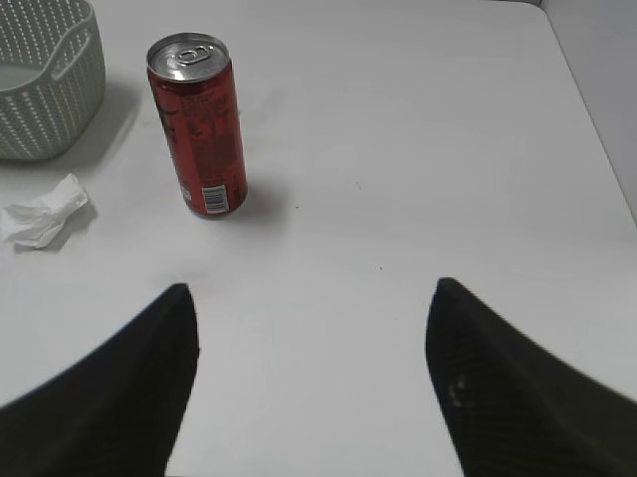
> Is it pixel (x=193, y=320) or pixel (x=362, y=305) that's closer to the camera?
pixel (x=193, y=320)
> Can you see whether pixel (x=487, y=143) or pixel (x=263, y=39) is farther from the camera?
pixel (x=263, y=39)
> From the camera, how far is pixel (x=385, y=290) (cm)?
about 38.5cm
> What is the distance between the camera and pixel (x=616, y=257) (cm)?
about 39.8cm
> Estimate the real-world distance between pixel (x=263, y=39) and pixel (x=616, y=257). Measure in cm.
about 45.2cm
